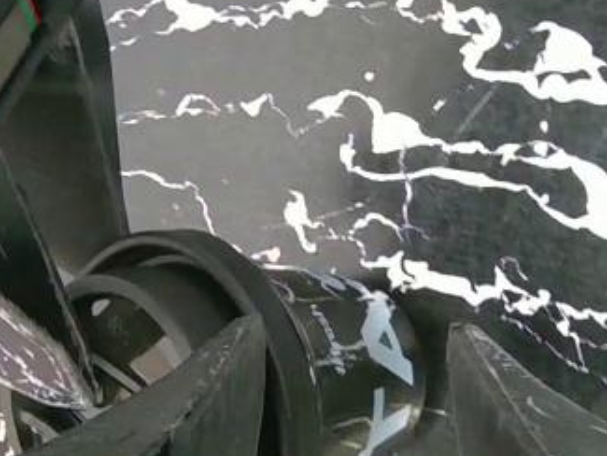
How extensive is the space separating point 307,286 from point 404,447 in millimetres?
73

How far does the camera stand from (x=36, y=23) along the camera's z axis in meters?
0.14

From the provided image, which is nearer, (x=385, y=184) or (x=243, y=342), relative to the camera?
(x=243, y=342)

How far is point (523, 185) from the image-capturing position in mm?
225

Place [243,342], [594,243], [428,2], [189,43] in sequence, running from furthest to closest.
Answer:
[189,43] > [428,2] > [594,243] > [243,342]

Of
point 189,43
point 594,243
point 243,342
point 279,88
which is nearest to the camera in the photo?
point 243,342

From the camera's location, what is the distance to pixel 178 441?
85 millimetres

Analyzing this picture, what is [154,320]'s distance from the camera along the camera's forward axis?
16.5cm

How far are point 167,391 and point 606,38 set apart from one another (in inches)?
6.84

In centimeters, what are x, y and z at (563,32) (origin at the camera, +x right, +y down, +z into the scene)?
(8.0, -6.0, 21.9)

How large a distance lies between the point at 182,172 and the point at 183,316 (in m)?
0.15

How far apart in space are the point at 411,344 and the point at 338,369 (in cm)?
5.3

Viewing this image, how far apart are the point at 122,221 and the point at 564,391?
13.8cm

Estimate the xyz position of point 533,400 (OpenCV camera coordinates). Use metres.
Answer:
(0.032, 0.024, 0.097)

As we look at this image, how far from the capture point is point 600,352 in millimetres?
209

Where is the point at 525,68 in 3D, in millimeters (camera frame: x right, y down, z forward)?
(70, -50, 226)

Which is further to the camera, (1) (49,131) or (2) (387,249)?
(2) (387,249)

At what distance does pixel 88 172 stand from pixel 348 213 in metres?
0.11

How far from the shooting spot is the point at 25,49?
5.35 inches

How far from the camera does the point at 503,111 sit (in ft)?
0.75

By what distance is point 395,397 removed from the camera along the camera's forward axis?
21.2 cm

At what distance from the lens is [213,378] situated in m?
0.11
